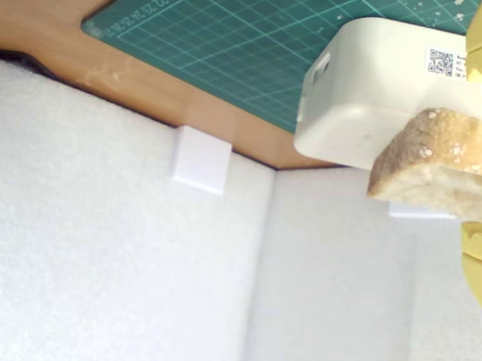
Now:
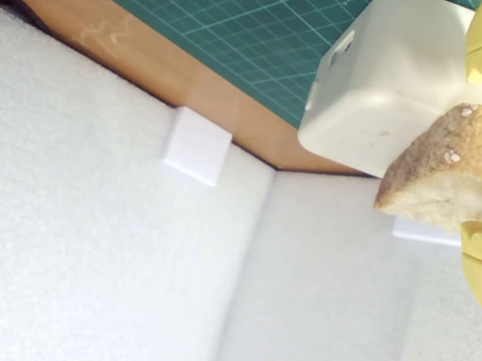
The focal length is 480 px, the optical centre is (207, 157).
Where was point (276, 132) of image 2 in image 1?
[272, 137]
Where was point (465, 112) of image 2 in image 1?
[431, 115]
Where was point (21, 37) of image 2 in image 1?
[32, 86]
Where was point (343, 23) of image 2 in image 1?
[319, 46]
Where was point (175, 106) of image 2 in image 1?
[176, 126]
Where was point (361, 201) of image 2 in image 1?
[356, 189]
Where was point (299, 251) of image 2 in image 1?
[308, 242]
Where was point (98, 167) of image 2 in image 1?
[115, 192]
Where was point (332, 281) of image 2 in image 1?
[342, 265]
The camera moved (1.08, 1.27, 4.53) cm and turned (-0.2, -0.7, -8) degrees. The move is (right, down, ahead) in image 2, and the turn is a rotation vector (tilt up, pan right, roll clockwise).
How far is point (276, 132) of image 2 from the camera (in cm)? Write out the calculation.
Match in image 1: (272, 137)
Lens distortion: small
Corrected for the turn = (272, 137) rotated by (0.2, 0.7, 8) degrees = (280, 145)
Disparity in y = 145 - 132 = 13 px
Pixels from centre = 145 - 157 = -12 px
Depth = (focal length * move down - pixels from centre * move ahead) / disparity = (480 * 1.27 - (-12) * 4.53) / 13 = (609.6 - (-54.36)) / 13 = 663.96 / 13 = 51.1 cm
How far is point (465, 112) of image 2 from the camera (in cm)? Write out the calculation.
Match in image 1: (431, 115)
Lens distortion: small
Corrected for the turn = (431, 115) rotated by (0.2, 0.7, 8) degrees = (442, 145)
Disparity in y = 145 - 112 = 33 px
Pixels from centre = 145 - 157 = -12 px
Depth = (focal length * move down - pixels from centre * move ahead) / disparity = (480 * 1.27 - (-12) * 4.53) / 33 = (609.6 - (-54.36)) / 33 = 663.96 / 33 = 20.1 cm
